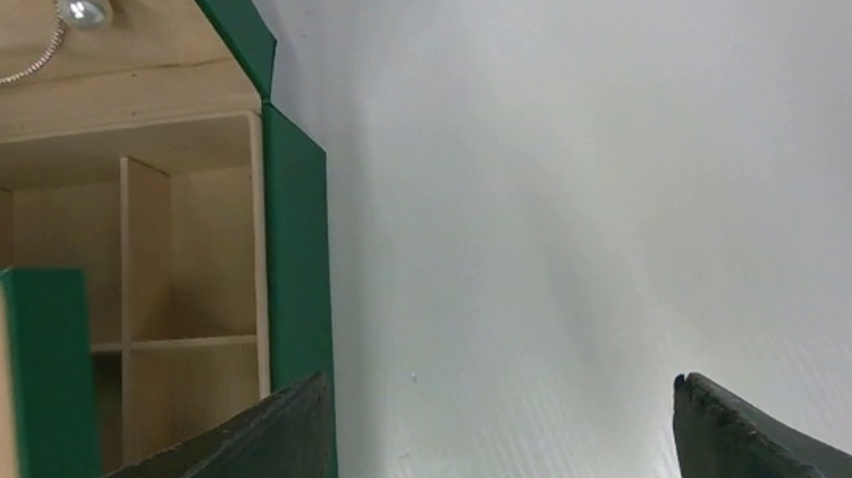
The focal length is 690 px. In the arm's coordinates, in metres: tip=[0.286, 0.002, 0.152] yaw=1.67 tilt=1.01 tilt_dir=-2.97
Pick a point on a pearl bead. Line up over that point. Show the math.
Pearl bead: pixel (83, 5)
Where the gripper would land: (541, 390)
Error right in the picture: about -0.141 m
Error up in the picture: about 0.123 m
Picture right, in the arm's axes = (cos(yaw), sin(yaw)) = (cos(1.67), sin(1.67)) = (-0.099, 0.995)
Picture up, in the arm's axes = (-sin(yaw), cos(yaw)) = (-0.995, -0.099)
Move = error right * picture right + error up * picture up = -0.141 * (-0.099, 0.995) + 0.123 * (-0.995, -0.099) = (-0.108, -0.152) m
Goal = tip + move = (0.286, 0.002) + (-0.108, -0.152) = (0.178, -0.150) m
Length of the move = sqrt((-0.108)^2 + (-0.152)^2) = 0.186 m
Lined up already (within 0.02 m)? 0.186 >= 0.02, so no
